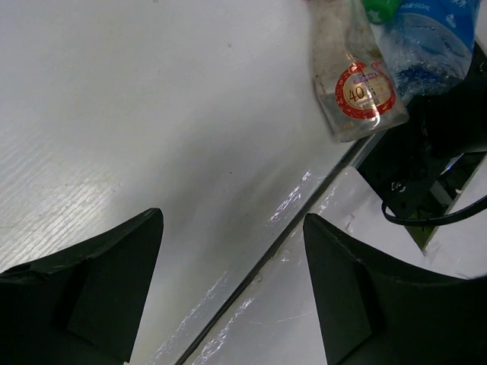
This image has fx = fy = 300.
- Scanning the image right to left, which of the blue label at pixel (455, 14) or the green bottle at pixel (381, 11) would the arm reach last?
- The green bottle.
- If I'm looking into the lens and want the blue label at pixel (455, 14) moved next to the green bottle at pixel (381, 11), do I move it to my right or left?
- Right.
